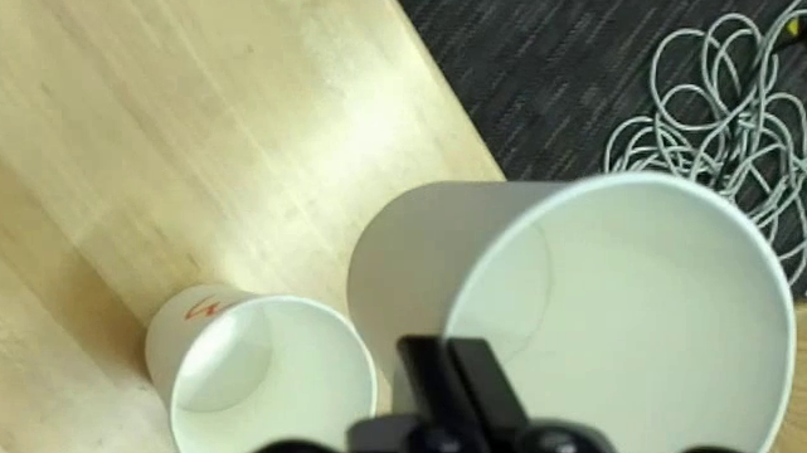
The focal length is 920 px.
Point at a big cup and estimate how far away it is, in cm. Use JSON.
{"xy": [625, 301], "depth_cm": 22.9}
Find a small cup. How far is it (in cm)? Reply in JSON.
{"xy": [276, 384], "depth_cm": 39.7}
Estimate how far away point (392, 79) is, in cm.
41.8
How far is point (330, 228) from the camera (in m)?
0.420
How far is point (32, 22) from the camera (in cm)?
36.1
